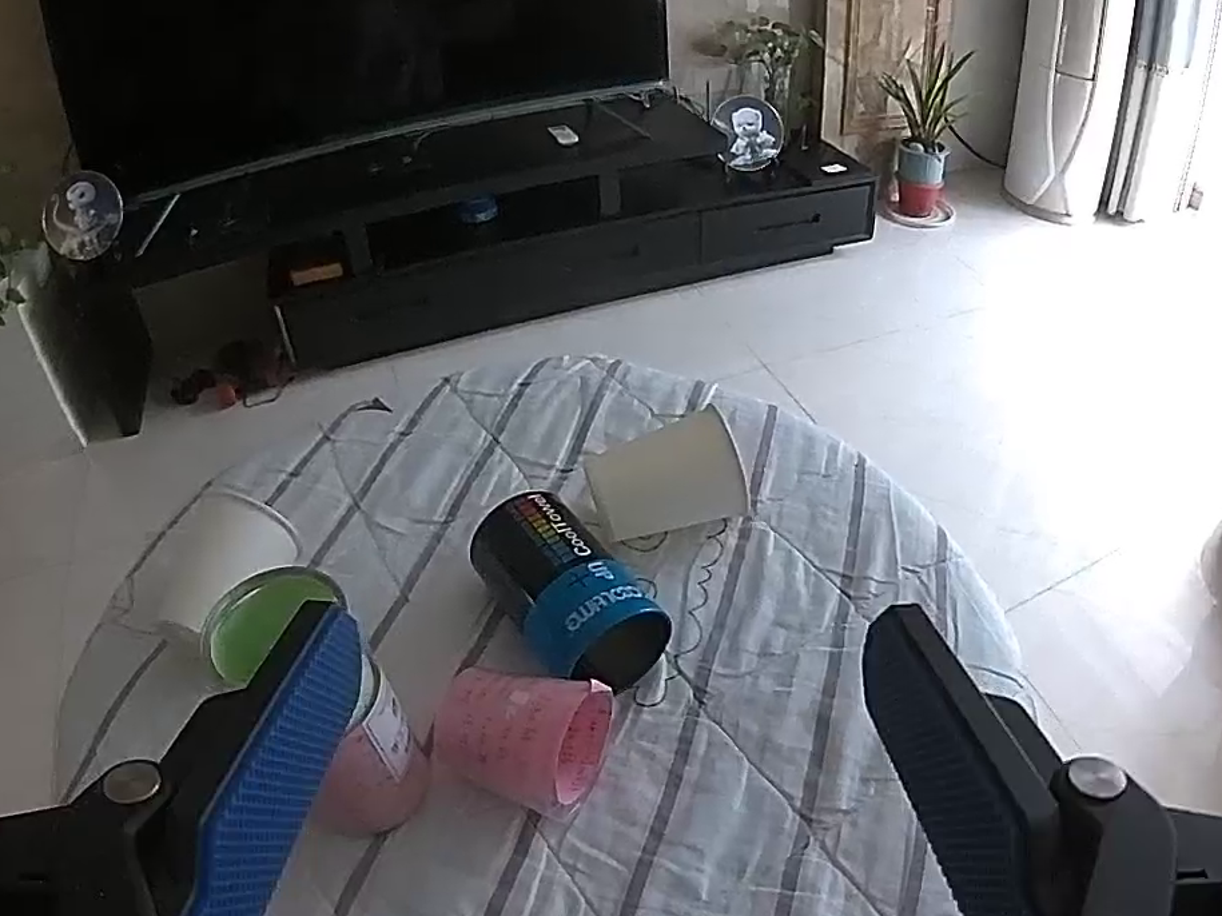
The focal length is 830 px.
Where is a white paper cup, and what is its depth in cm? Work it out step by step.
Pixel: (685, 476)
Edge pixels: (593, 501), (738, 456)
Size in the image = √((738 − 593)² + (501 − 456)²) = 152 px
Physical size ≈ 8.8 cm
Distance from the camera = focal length × physical size ÷ size in the image = 830 × 8.8 ÷ 152 = 48.1 cm
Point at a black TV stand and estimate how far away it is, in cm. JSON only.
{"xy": [381, 253], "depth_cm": 182.7}
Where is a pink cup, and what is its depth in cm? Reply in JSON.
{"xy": [529, 740], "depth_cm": 34.6}
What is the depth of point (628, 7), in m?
1.834
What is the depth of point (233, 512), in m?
0.447
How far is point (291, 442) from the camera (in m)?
0.594
